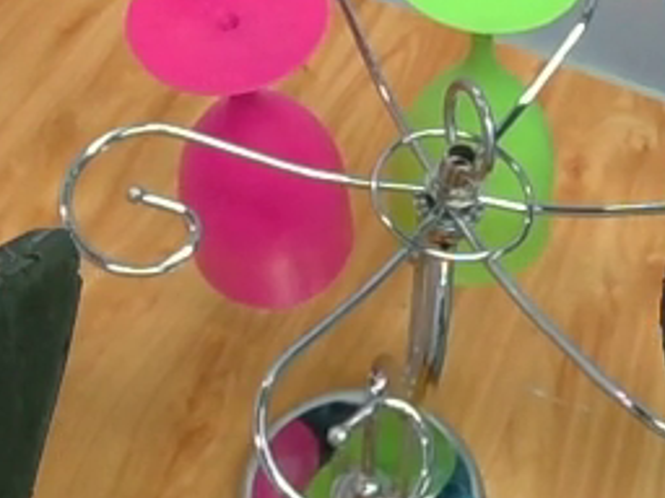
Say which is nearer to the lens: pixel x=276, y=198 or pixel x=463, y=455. pixel x=276, y=198
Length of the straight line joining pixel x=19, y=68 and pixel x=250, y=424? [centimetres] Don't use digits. thirty-five centimetres
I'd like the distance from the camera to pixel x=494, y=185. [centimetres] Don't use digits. thirty-seven centimetres
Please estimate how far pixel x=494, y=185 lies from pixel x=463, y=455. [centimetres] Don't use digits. twenty-nine centimetres
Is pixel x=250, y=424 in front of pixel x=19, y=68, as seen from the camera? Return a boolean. true
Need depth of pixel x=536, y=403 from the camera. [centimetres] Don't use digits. sixty-six centimetres
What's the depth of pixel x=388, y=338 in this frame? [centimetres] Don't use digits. sixty-eight centimetres
